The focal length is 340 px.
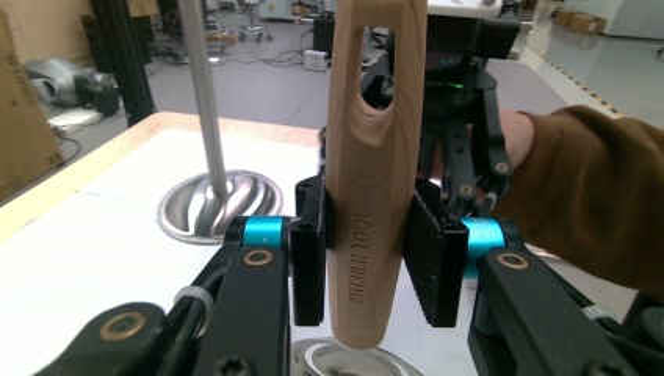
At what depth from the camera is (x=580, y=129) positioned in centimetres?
25.5

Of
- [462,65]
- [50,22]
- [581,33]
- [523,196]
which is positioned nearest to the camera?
[462,65]

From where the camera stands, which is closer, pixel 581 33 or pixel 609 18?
pixel 609 18

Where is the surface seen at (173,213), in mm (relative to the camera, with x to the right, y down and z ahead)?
(-183, 31, 392)

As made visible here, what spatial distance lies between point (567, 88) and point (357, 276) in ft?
11.22

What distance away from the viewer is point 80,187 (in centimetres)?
43.6

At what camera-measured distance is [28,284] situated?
309 mm

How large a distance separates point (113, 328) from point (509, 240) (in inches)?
3.18

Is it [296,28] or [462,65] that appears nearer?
[462,65]

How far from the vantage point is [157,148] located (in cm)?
52.6

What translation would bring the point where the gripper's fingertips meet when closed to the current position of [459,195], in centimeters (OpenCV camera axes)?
(5.4, -0.3, 5.7)

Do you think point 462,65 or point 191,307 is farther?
point 462,65

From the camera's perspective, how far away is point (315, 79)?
2.77 m

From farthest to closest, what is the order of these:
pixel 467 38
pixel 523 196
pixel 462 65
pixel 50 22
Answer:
pixel 50 22 → pixel 523 196 → pixel 462 65 → pixel 467 38

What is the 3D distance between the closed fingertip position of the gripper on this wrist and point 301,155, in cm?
42.2

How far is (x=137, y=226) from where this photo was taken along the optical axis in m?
0.38

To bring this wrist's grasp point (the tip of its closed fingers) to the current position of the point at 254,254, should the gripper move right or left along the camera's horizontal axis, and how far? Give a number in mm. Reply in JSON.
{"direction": "left", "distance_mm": 27}

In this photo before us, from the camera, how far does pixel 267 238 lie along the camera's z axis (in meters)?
0.08

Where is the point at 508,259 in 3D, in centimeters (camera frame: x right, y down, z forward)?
(3.8, 1.5, 7.1)

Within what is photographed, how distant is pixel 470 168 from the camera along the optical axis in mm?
177

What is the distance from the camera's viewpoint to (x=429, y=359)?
27.1 cm

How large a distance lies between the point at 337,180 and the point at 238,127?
1.870 feet

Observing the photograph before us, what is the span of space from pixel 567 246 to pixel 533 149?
8.6cm

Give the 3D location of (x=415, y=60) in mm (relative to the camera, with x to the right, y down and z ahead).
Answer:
(20, -29, 78)

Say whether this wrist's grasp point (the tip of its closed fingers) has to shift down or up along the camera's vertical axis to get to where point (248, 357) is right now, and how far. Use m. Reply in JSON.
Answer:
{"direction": "down", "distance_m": 0.017}

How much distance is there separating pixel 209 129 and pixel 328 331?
0.764 ft

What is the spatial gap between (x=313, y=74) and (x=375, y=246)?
2.92 metres
